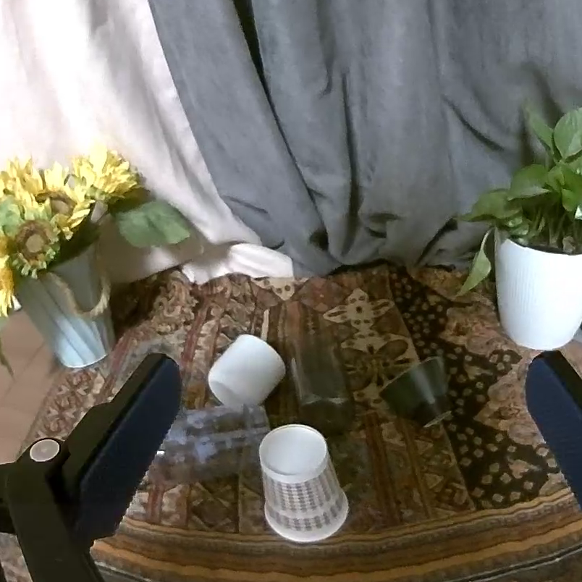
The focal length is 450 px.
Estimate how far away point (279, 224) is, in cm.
58.4
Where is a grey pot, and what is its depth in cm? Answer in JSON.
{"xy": [61, 308], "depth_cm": 46.0}
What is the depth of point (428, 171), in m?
0.501
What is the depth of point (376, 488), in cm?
35.9
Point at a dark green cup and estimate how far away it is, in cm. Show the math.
Position in the image: (418, 389)
Edge pixels: (396, 415), (448, 377)
Apparent size = sqrt((448 - 396)^2 + (415 - 377)^2) = 64 px
Physical size ≈ 6.3 cm
Distance from the camera = focal length * physical size / apparent size = 450 * 6.3 / 64 = 44.3 cm
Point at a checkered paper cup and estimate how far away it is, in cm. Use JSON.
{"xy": [300, 487], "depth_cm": 28.8}
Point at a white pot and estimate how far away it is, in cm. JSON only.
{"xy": [549, 291], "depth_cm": 45.0}
